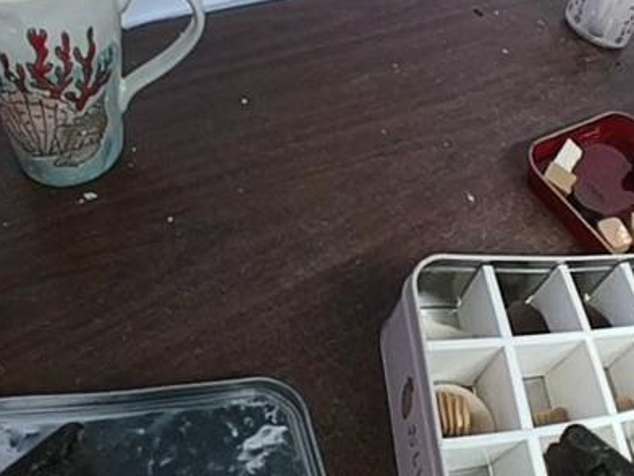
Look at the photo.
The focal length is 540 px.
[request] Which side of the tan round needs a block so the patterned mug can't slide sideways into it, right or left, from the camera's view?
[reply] left
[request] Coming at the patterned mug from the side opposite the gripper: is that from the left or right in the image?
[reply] left
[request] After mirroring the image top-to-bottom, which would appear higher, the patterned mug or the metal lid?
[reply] the metal lid
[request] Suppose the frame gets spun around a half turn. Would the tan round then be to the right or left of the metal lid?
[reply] left
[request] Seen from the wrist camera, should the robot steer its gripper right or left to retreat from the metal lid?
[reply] right
